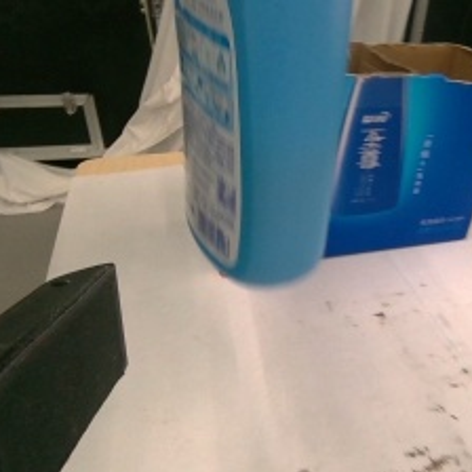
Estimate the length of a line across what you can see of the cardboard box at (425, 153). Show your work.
Real size ≈ 19.1 cm
Edges: (414, 243), (439, 44)
Size in pixels = √((439 - 414)² + (243 - 44)²) = 201 px
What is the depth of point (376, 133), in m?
0.358
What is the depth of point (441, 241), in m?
0.451
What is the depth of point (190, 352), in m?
0.326
